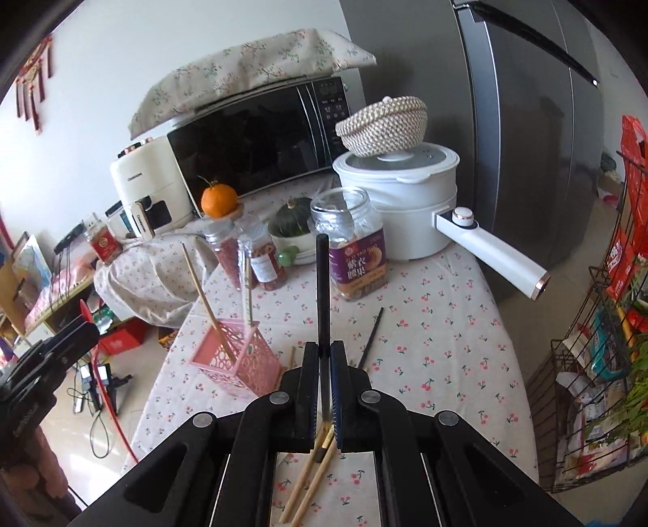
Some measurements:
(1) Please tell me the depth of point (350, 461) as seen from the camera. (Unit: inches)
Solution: 9.0
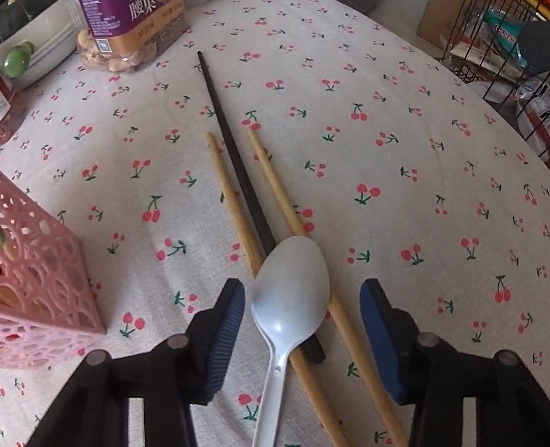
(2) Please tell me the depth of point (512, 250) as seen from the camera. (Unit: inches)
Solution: 5.4
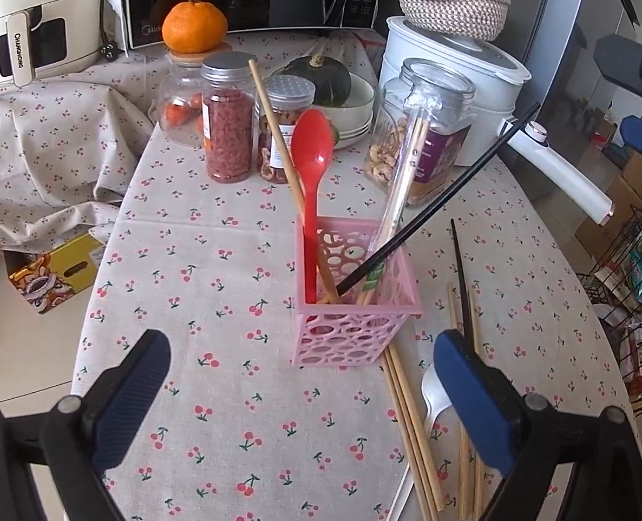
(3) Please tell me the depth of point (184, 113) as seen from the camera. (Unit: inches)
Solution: 14.9
